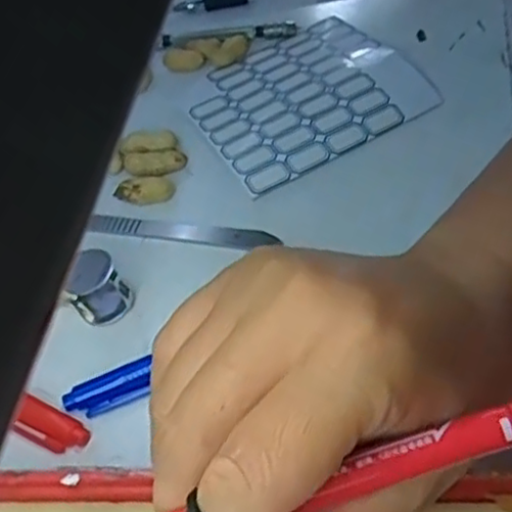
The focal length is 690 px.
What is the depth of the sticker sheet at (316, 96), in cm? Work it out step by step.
Opposite edges: (212, 146), (399, 53)
Physical size ≈ 11.7 cm
Size in the image = √((399 - 212)² + (146 - 53)²) = 209 px
Depth = focal length × physical size / size in the image = 690 × 11.7 / 209 = 38.6 cm
